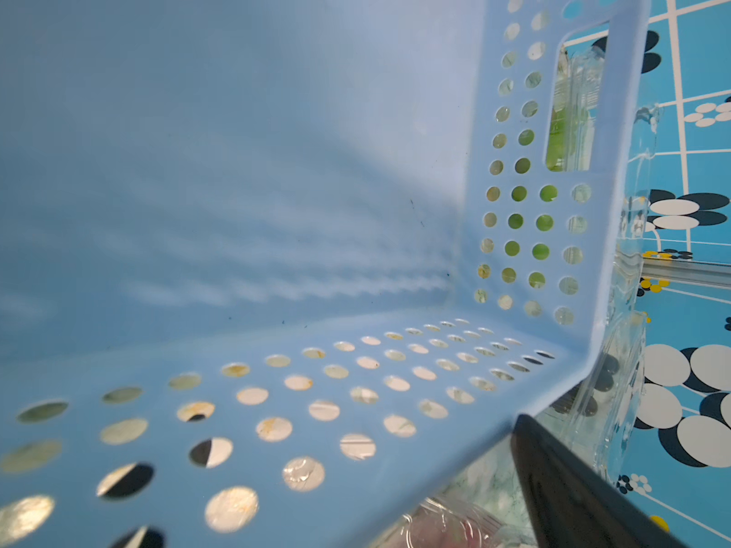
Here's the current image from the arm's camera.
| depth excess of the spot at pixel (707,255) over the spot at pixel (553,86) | 47cm |
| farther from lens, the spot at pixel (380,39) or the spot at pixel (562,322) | the spot at pixel (562,322) |
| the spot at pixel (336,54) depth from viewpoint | 13cm |
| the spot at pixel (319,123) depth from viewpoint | 13cm |
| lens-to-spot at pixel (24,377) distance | 8cm |
